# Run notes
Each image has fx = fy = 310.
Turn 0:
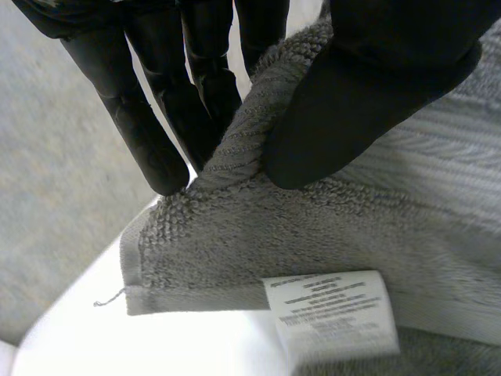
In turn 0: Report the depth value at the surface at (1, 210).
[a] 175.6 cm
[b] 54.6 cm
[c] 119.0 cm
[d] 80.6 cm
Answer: b
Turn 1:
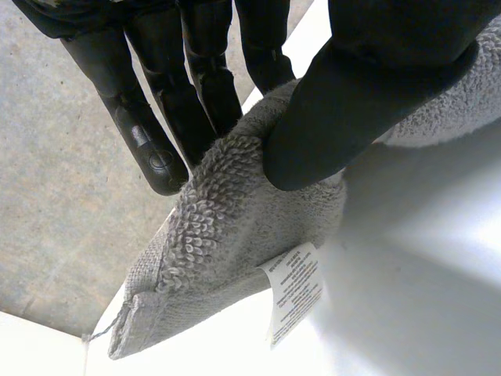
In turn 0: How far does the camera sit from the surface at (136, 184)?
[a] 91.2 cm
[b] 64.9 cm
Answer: b
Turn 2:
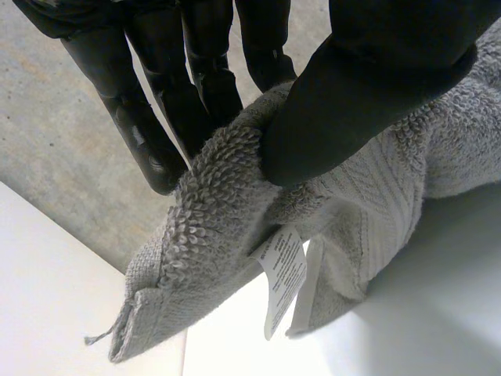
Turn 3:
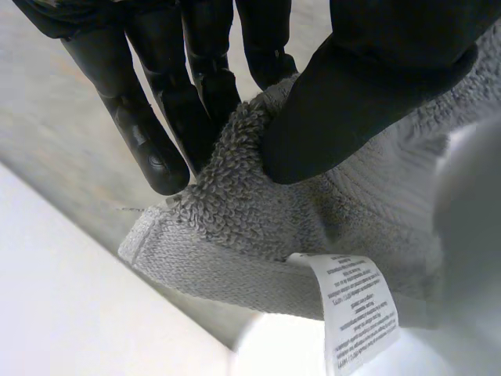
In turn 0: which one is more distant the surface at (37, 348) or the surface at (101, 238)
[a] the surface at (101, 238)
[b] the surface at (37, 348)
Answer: a
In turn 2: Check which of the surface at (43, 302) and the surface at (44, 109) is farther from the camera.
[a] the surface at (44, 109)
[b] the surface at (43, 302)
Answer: a
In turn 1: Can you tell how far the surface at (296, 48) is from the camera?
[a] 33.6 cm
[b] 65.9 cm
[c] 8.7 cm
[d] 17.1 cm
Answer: b
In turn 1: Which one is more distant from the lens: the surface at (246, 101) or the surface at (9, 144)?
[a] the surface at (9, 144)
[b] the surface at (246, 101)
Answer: b
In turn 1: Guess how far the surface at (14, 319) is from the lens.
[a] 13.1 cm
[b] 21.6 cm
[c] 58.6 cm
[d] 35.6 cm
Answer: c
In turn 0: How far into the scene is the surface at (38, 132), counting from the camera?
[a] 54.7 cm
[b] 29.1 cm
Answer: a
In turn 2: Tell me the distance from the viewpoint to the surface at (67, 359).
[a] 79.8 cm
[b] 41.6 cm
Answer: b
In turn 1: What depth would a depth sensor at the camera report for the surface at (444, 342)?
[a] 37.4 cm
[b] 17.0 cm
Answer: b
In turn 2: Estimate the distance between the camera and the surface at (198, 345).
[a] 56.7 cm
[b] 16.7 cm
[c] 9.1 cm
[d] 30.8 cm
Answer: a
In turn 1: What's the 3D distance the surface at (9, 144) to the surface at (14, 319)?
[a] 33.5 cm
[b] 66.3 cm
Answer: a
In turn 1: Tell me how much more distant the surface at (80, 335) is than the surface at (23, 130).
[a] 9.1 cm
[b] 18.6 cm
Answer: a
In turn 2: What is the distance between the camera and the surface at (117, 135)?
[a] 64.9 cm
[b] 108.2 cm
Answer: a
